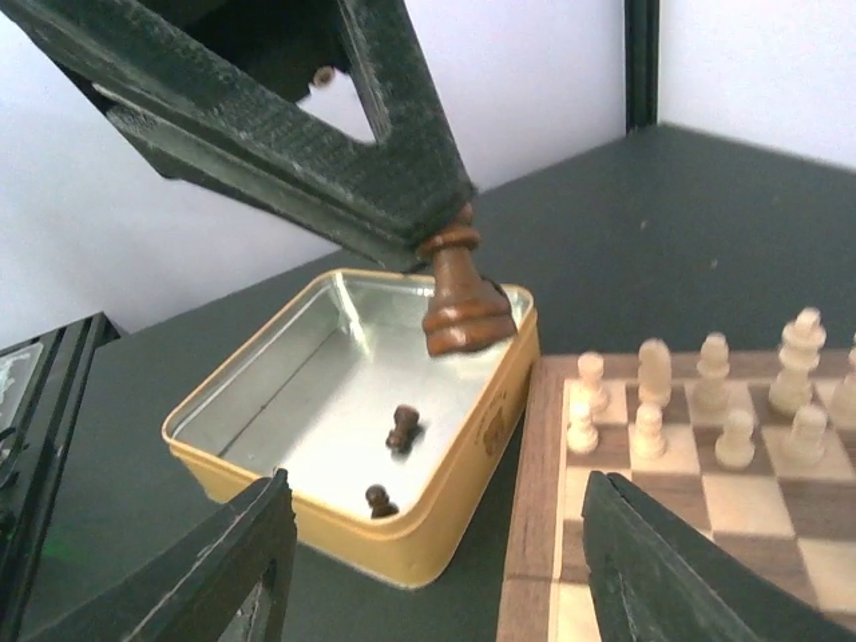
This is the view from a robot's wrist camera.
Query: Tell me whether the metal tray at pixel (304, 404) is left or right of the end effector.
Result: Left
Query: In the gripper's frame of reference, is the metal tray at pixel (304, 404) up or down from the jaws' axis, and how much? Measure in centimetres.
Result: Down: 14.9 cm
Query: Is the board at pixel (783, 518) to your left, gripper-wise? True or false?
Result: False
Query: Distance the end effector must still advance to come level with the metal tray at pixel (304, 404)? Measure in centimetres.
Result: ~24.5 cm
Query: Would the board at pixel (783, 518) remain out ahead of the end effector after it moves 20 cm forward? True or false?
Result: False
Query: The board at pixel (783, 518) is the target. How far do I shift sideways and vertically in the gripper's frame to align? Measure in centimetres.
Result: Right: 14.7 cm, down: 9.7 cm
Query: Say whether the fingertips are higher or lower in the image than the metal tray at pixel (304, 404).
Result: Lower
